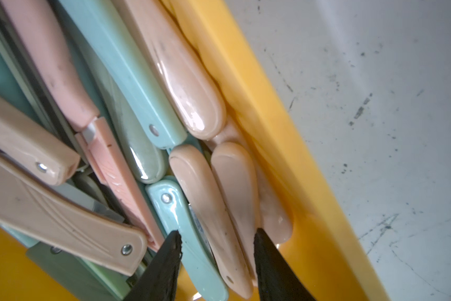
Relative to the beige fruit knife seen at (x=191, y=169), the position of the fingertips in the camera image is lower.
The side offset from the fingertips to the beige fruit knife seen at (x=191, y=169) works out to 0.012 m to the left.
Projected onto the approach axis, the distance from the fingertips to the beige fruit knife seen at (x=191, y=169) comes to 0.012 m.
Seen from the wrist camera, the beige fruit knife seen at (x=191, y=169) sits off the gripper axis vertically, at 0.035 m up.
